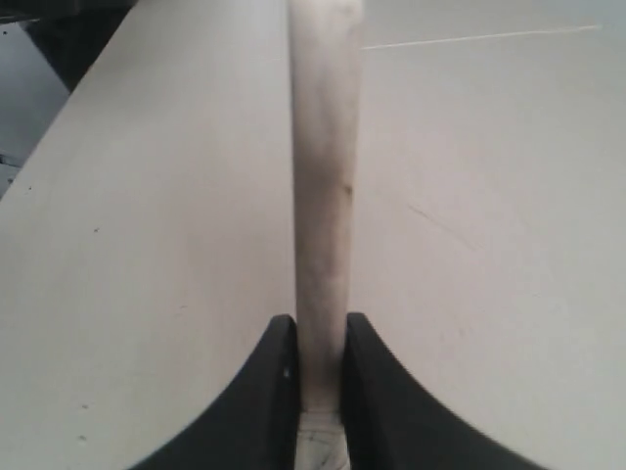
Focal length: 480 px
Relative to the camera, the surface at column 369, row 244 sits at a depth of 0.351 m.
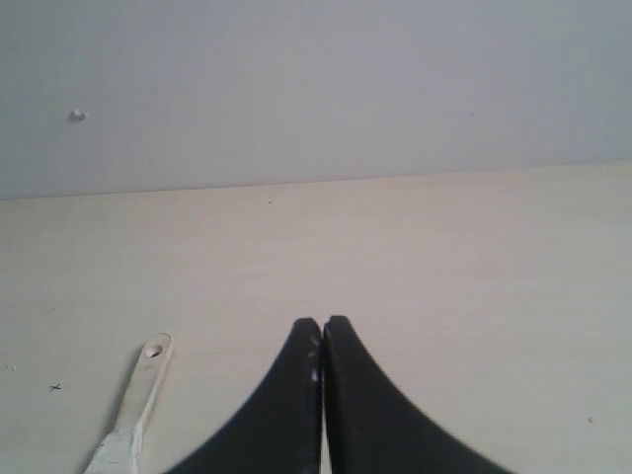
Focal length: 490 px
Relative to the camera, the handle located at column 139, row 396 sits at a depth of 0.381 m.
